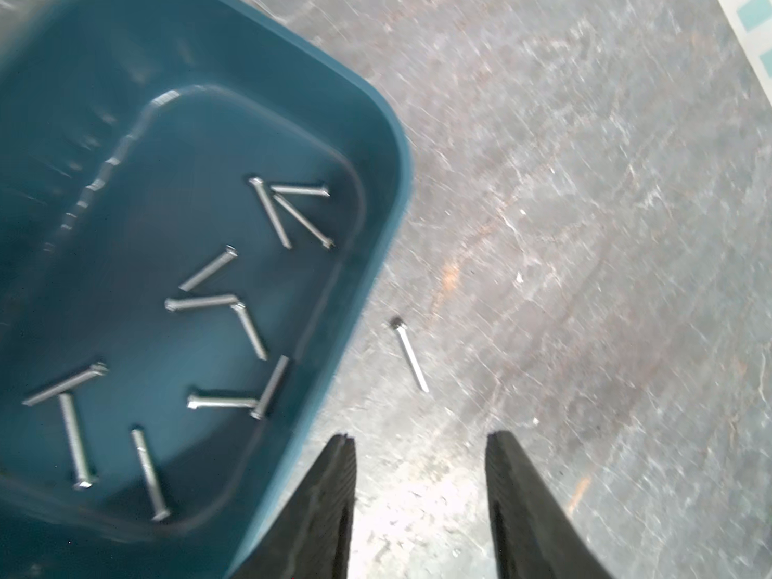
Operator: the 3d offset from hand to the screw near (229, 253) in hand frame
Roughly is fine.
Robot: Left by 105 mm; up by 2 mm; forward by 115 mm
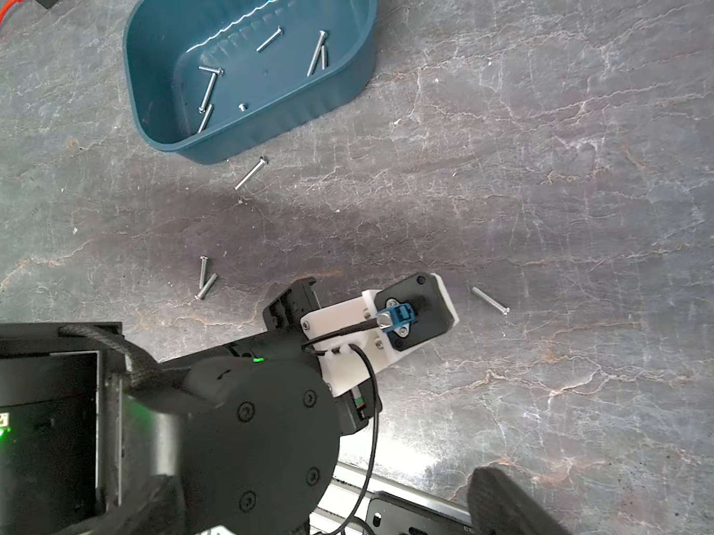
Operator: the 3d offset from hand to the screw near (323, 33) in hand frame
Roughly is fine.
Robot: Left by 5 mm; up by 156 mm; forward by 360 mm
